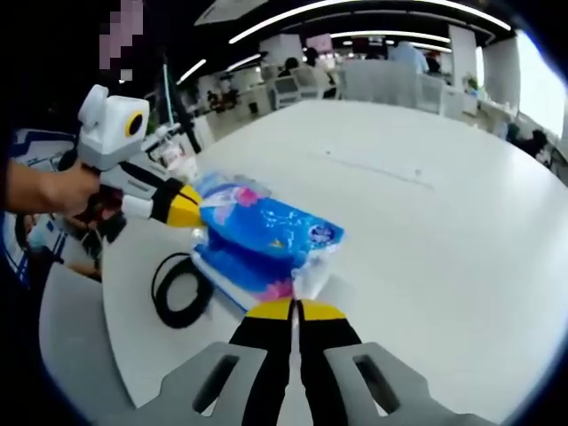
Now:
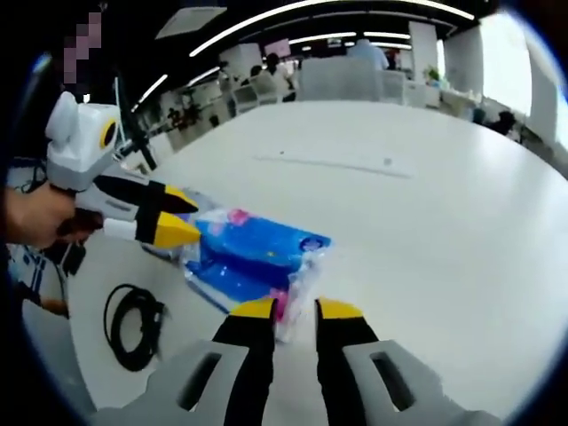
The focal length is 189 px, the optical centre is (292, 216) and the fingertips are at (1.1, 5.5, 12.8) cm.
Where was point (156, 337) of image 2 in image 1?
[208, 297]
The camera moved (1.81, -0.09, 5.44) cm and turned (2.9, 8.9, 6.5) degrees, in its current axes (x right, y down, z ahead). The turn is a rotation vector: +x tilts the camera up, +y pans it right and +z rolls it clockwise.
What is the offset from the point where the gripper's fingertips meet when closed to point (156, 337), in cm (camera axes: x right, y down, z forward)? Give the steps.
Match in image 1: (208, 297)
Lens distortion: too large to triangulate
Estimated depth ≈ 12.5 cm
Right of the camera ≈ -14.1 cm
Down from the camera ≈ 12.6 cm
From the fingertips = (right, down, depth) − fingertips = (-14.1, 12.6, 12.5) − (1.1, 5.5, 12.8) = (-15.2, 7.1, -0.3) cm
Would closing now pinch that exact spot? no
